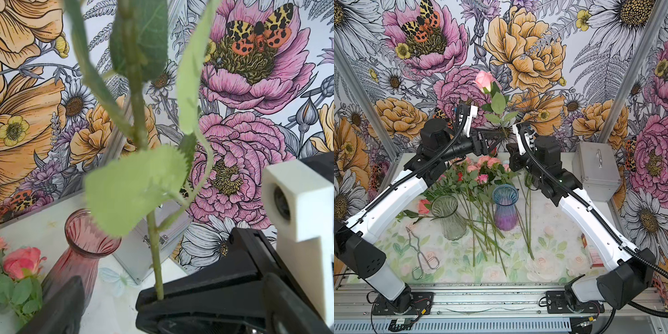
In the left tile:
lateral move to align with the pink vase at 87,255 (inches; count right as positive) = -5.6
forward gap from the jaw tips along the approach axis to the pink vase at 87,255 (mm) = 202
